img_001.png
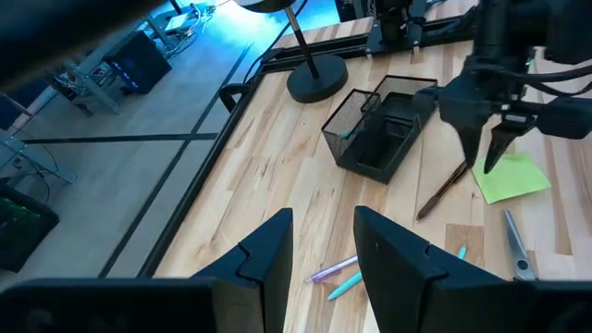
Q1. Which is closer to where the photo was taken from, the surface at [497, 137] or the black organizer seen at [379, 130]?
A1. the surface at [497, 137]

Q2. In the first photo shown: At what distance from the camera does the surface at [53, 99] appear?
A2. about 441.1 cm

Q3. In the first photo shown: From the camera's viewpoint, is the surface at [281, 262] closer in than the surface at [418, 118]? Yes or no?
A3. yes

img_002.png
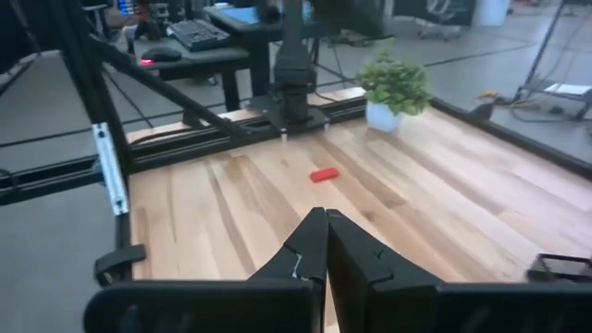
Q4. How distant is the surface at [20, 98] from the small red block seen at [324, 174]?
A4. about 417.7 cm

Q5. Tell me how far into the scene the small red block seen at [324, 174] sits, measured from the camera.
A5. about 53.8 cm

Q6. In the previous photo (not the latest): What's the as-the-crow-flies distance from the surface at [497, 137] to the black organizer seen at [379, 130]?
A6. about 23.1 cm

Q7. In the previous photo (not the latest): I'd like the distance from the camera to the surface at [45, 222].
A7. about 229.9 cm

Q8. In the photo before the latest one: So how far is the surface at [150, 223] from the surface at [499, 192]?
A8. about 199.4 cm

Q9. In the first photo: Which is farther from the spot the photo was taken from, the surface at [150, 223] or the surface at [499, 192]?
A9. the surface at [150, 223]

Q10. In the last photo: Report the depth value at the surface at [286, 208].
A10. about 47.3 cm

